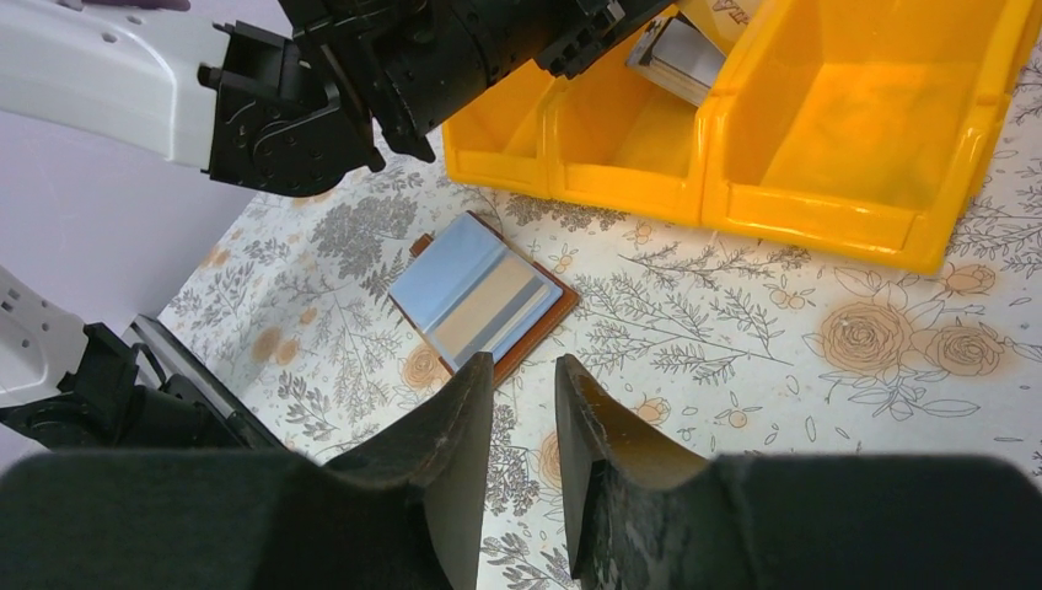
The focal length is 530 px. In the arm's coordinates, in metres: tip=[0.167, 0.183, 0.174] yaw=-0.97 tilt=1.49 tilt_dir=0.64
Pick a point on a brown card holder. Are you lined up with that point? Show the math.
Brown card holder: at (537, 334)
Where the gripper would land, going straight down: (682, 504)
Error right in the picture ≈ -0.077 m
Error up in the picture ≈ 0.119 m
Picture right, in the arm's axes = (cos(yaw), sin(yaw)) = (cos(-0.97), sin(-0.97)) = (0.565, -0.825)
Picture up, in the arm's axes = (-sin(yaw), cos(yaw)) = (0.825, 0.565)
Move = error right × picture right + error up × picture up = -0.077 × (0.565, -0.825) + 0.119 × (0.825, 0.565) = (0.055, 0.131) m
Target = tip + move = (0.167, 0.183) + (0.055, 0.131) = (0.222, 0.314) m
Distance to move = √(0.055² + 0.131²) = 0.142 m
Lined up (within 0.02 m)? 0.142 ≥ 0.02, so no
